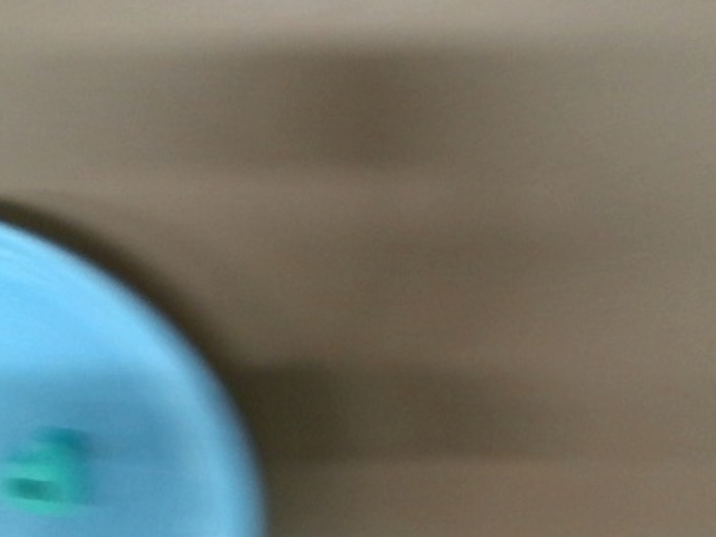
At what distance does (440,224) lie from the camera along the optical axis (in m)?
0.210

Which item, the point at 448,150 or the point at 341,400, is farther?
the point at 341,400

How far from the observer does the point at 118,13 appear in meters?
0.190

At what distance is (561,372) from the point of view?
8.92 inches

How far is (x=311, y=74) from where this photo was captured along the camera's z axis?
0.196m

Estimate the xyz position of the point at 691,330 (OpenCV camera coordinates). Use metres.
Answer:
(0.104, 0.020, 0.222)

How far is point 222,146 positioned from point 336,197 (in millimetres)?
36

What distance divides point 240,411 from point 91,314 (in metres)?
0.059

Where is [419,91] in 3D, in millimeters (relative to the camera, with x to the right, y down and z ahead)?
(17, -49, 198)

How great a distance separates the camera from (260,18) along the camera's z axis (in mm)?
190

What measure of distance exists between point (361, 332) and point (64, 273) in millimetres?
91

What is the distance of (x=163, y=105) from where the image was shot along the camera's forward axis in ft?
0.649

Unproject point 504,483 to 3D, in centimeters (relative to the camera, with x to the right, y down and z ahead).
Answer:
(5.1, 7.5, 24.1)

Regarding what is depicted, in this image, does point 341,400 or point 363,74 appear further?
point 341,400

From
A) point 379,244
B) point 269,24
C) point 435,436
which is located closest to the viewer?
point 269,24

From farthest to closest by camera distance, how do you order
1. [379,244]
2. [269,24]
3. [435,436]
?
[435,436]
[379,244]
[269,24]

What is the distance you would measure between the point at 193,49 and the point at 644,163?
0.426 ft

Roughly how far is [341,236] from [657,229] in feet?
0.304

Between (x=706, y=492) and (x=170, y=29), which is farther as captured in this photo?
(x=706, y=492)

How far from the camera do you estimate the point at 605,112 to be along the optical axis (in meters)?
0.200

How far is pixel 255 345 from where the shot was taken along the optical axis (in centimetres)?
22.3

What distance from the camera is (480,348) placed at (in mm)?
224
